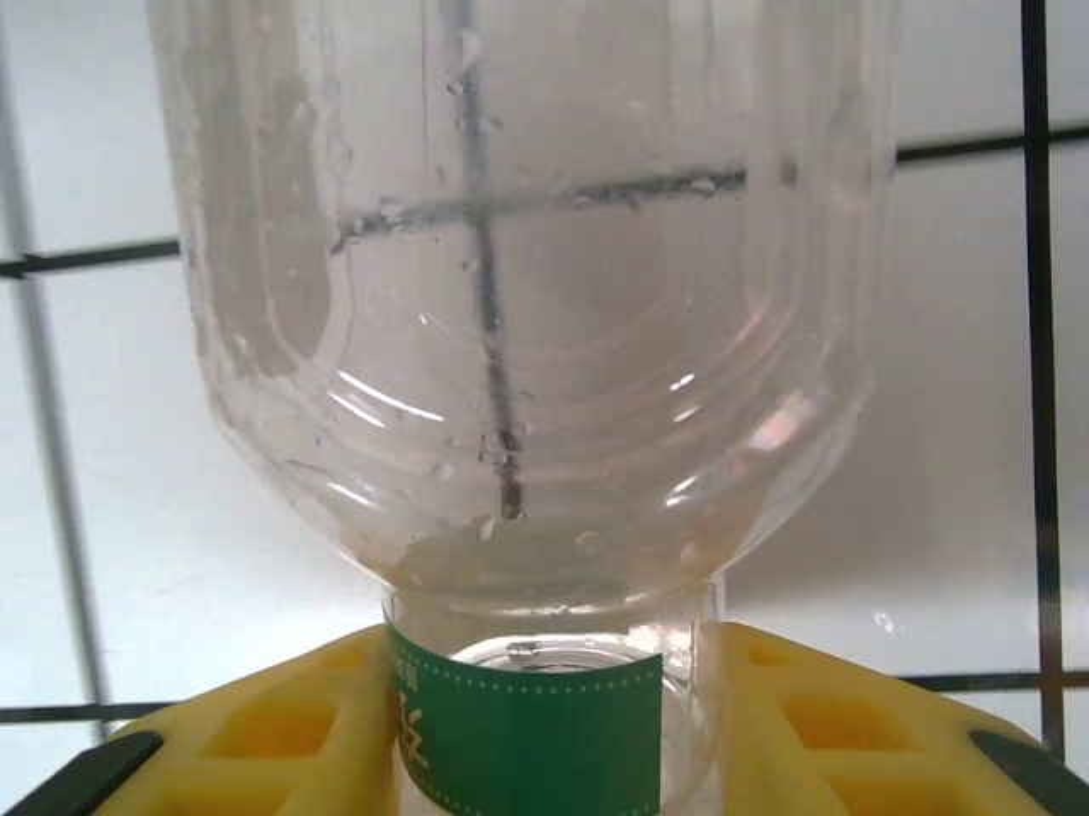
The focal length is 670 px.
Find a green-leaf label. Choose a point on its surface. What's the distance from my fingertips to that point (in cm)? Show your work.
Where the fingertips would meet: at (559, 663), depth: about 9.3 cm
Green-leaf label: at (497, 743), depth: about 6.7 cm
Forward = object depth - fingertip depth = 6.7 - 9.3 = -2.6 cm
Right of the fingertips: about -0.7 cm
Down from the fingertips: about -0.1 cm
Straight-line distance = sqrt(forward^2 + right^2 + down^2) = sqrt((-2.6)^2 + (-0.7)^2 + (-0.1)^2) = 2.7 cm
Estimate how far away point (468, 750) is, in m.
0.069
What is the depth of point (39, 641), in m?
0.152
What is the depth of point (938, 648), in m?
0.128
